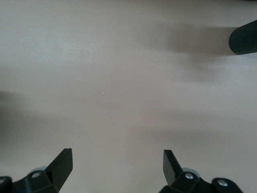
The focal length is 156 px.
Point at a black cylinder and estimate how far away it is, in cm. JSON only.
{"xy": [243, 38], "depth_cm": 45.6}
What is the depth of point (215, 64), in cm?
55.2
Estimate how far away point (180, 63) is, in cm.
54.9
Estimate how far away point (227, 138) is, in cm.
59.9
